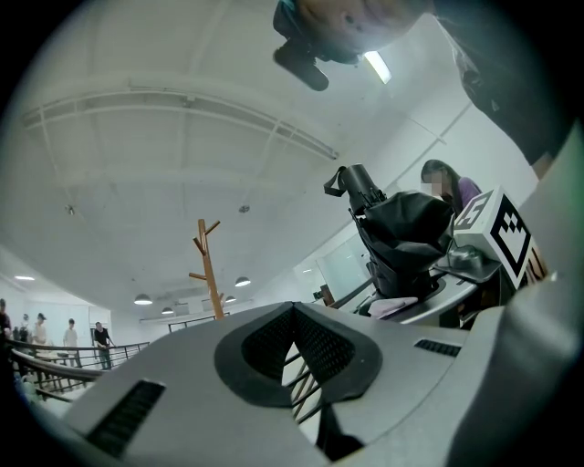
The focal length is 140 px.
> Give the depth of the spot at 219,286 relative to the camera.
~18.0 ft.
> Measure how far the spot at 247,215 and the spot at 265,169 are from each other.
~4.5 ft.
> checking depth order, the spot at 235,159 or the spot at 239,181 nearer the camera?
The spot at 235,159.
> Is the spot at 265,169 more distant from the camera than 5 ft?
Yep.
